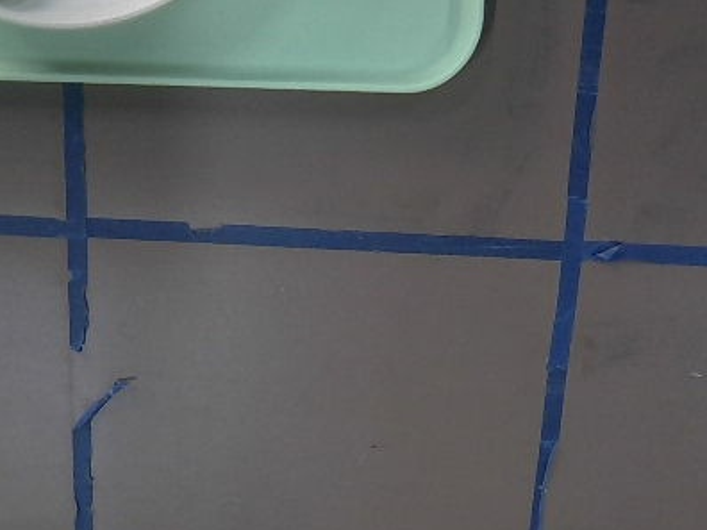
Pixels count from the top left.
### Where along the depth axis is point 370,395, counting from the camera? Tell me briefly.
The camera is 42.2 cm from point 370,395.

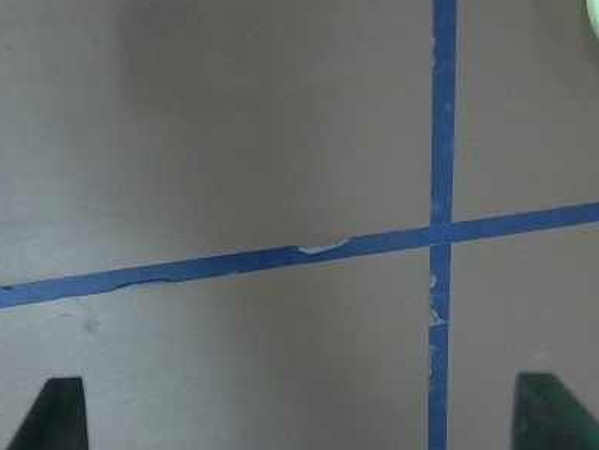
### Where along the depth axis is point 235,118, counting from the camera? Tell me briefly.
The camera is 28.3 cm from point 235,118.

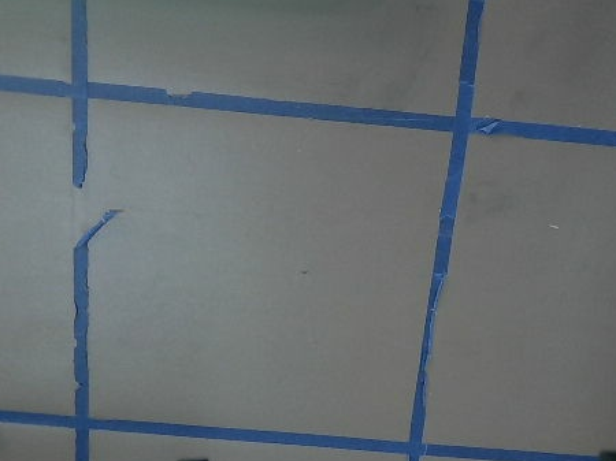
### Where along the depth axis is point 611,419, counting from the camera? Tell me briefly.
The camera is 44.8 cm from point 611,419.

